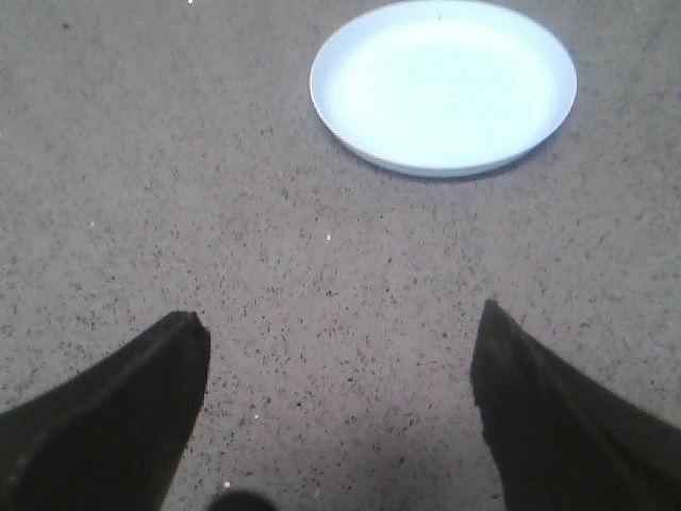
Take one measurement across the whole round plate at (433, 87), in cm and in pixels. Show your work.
Real span ≈ 17.8 cm
Edge pixels: (311, 88), (576, 88)
Apparent span = 576 − 311 = 265 px
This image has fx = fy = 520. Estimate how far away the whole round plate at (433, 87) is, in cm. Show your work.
Depth = focal length × real span ÷ apparent span = 520 × 17.8 ÷ 265 = 34.9 cm
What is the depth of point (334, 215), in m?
0.327
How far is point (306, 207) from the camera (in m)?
0.332
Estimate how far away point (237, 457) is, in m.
0.250
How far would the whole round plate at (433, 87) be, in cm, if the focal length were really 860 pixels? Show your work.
Depth = focal length × real span ÷ apparent span = 860 × 17.8 ÷ 265 = 57.8 cm
